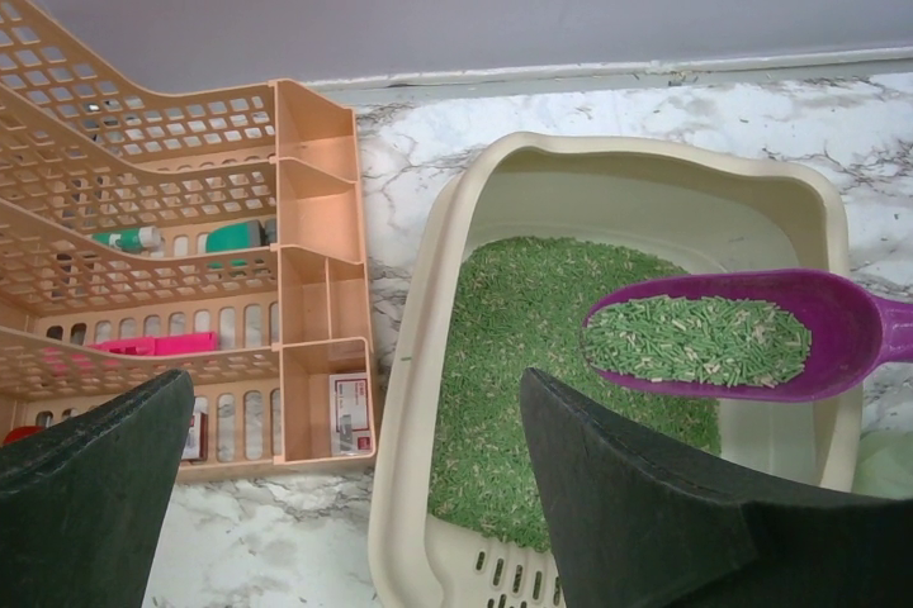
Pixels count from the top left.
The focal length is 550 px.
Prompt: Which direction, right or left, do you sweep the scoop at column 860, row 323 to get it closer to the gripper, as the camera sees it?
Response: left

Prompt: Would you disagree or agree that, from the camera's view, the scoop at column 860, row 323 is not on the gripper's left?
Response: agree

